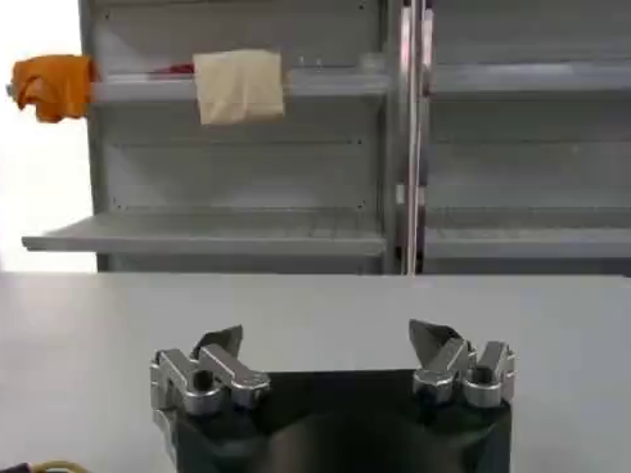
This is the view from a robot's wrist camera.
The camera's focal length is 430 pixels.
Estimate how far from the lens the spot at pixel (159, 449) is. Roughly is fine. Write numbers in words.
twenty-four centimetres
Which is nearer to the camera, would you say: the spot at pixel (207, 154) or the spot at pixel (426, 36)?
the spot at pixel (426, 36)
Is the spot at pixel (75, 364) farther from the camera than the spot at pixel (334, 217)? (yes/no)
no
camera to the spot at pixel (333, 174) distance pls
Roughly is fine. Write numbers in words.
one hundred thirty-three centimetres
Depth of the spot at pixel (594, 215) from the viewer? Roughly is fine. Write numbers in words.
one hundred twenty centimetres
